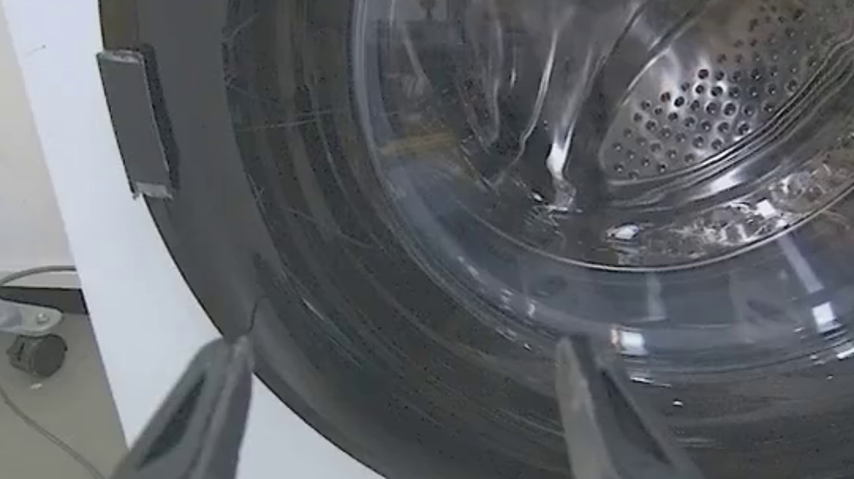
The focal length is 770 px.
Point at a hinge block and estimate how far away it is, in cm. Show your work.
Pixel: (139, 120)
Endpoints: (122, 49), (157, 196)
Apparent size = √((157 − 122)² + (196 − 49)²) = 151 px
Real size ≈ 6.1 cm
Depth = focal length × real size ÷ apparent size = 770 × 6.1 ÷ 151 = 31.1 cm
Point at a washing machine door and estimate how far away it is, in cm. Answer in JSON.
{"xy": [744, 79], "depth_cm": 36.5}
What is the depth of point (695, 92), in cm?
37.1
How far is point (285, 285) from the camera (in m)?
0.36
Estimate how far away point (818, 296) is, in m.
0.39
